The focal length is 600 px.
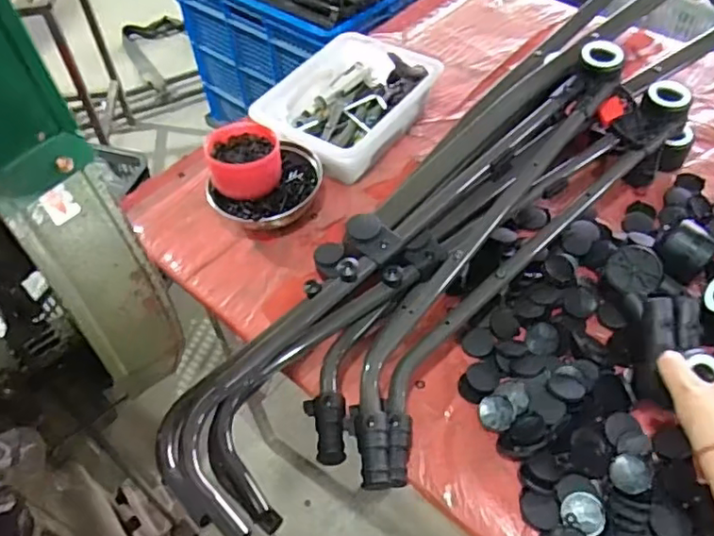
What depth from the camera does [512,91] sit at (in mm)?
776

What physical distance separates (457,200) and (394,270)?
12.2 centimetres

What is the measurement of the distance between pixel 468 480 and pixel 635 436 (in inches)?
6.45

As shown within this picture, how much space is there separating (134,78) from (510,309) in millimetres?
2495

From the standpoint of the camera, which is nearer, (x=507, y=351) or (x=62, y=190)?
(x=62, y=190)

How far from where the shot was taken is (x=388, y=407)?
56.0 centimetres

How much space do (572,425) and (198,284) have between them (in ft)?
1.50

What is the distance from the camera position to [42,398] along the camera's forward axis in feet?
2.38

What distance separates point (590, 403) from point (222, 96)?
5.449ft

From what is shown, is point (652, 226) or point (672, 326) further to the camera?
point (652, 226)

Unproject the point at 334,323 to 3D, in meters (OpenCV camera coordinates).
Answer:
(-0.024, 0.057, 0.626)

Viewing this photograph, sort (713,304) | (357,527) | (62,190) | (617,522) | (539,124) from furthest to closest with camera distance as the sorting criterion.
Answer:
(357,527)
(539,124)
(713,304)
(617,522)
(62,190)

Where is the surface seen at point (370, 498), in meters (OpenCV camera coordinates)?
(0.030, 0.517, 1.349)

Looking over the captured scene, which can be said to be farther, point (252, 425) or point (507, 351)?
point (252, 425)

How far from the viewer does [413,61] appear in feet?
2.88

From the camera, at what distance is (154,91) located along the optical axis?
7.844 ft

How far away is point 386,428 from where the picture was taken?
53.6cm

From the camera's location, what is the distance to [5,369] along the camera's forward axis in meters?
0.63

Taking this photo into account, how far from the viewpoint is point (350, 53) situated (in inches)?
37.29

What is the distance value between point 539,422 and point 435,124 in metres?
0.50

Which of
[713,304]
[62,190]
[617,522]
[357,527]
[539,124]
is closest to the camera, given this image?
[62,190]

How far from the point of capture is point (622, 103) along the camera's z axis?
2.468 feet

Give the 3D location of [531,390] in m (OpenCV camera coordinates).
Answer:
(0.175, 0.122, 0.603)
